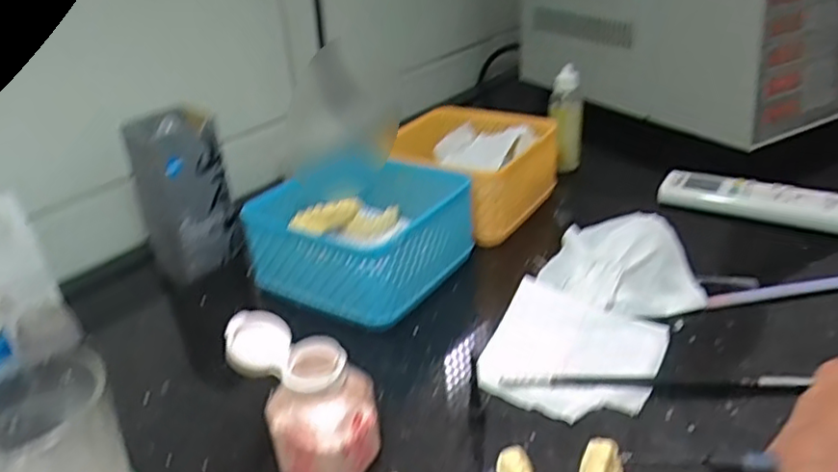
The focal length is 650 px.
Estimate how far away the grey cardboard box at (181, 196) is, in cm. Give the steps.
Opposite edges: (161, 111), (204, 276)
Real size ≈ 13.5 cm
Apparent size = √((204 - 161)² + (276 - 111)²) = 171 px
Distance = focal length × real size / apparent size = 650 × 13.5 / 171 = 51.3 cm
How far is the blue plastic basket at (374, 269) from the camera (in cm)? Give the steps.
Opposite edges: (246, 242), (475, 242)
Real size ≈ 17.5 cm
Apparent size = 475 - 246 = 229 px
Distance = focal length × real size / apparent size = 650 × 17.5 / 229 = 49.7 cm
